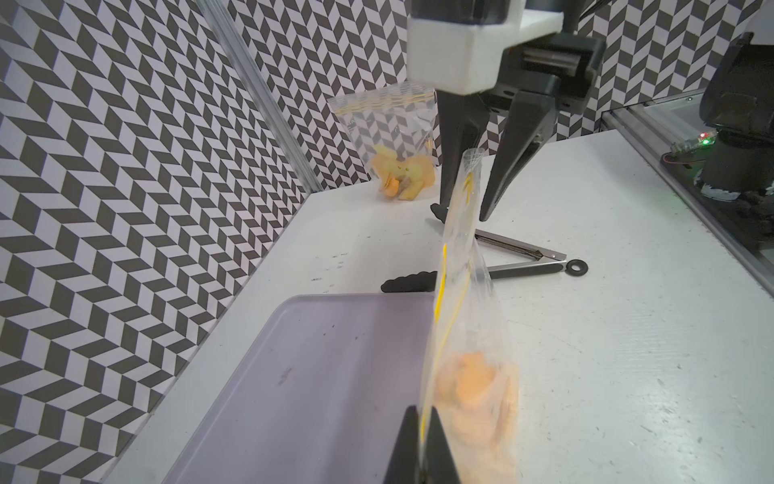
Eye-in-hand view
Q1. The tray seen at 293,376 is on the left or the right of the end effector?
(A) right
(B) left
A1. (B)

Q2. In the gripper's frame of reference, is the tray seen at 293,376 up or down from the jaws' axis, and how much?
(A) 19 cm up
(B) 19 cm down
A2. (B)

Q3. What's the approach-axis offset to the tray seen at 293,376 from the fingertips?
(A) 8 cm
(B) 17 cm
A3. (B)

